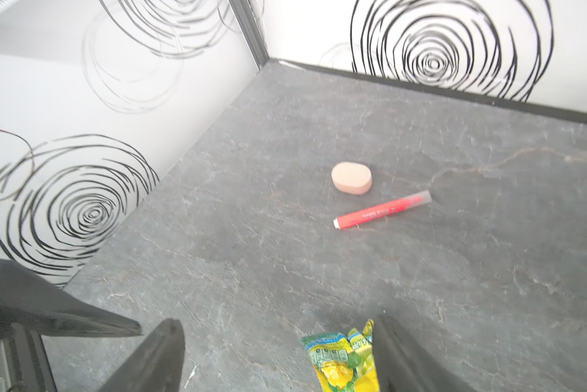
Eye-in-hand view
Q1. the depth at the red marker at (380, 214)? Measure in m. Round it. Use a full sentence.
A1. The red marker at (380, 214) sits 0.39 metres from the camera.

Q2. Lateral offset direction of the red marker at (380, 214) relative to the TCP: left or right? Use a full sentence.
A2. With respect to the fingers, the red marker at (380, 214) is located on the right.

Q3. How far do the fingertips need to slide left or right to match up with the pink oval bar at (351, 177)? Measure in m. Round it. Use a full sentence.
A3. The side-to-side move that centers the gripper on the pink oval bar at (351, 177) is 0.11 metres right.

